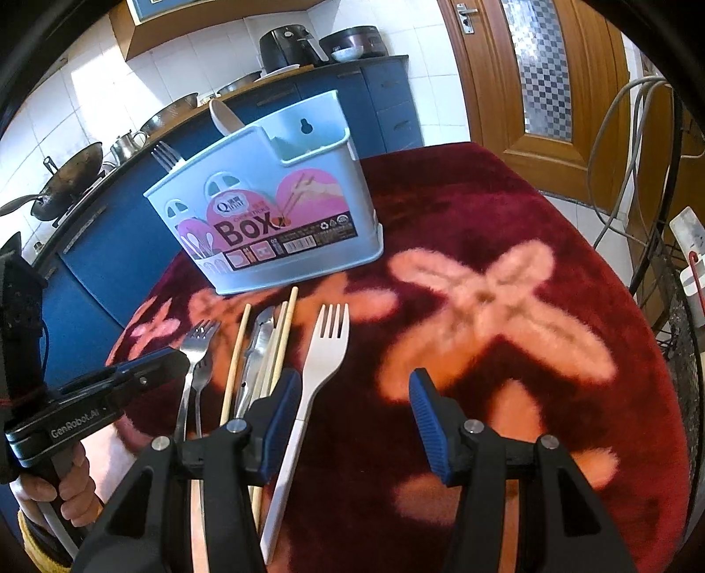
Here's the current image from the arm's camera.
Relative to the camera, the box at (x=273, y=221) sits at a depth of 19.8cm.
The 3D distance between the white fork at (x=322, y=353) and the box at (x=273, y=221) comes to 11.0cm.
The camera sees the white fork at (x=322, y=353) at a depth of 16.6cm.
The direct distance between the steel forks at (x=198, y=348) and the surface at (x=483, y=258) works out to 23.5cm.
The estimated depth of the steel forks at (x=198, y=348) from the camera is 18.7cm.
